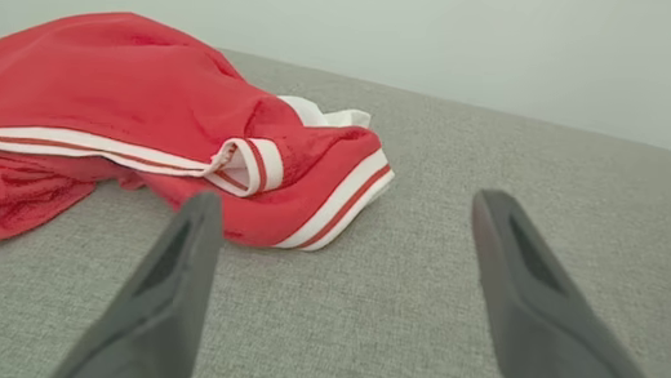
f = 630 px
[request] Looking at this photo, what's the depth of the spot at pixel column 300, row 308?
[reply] Approx. 0.262 m.
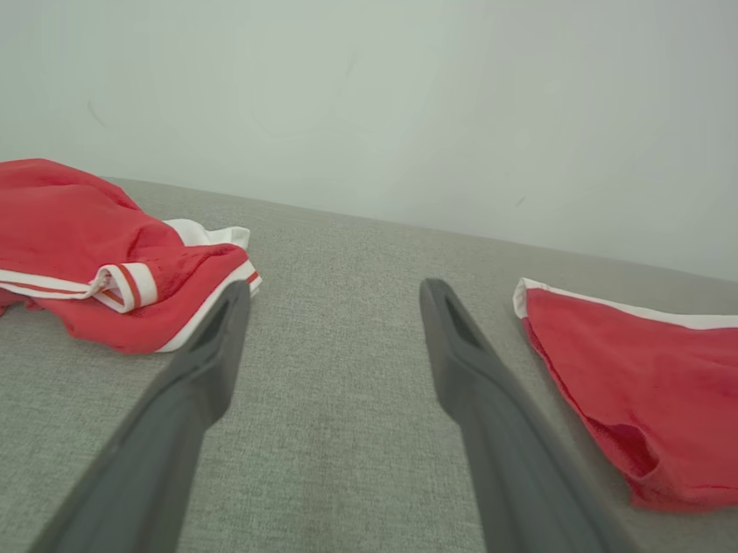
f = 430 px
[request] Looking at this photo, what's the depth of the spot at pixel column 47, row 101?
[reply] Approx. 0.518 m.
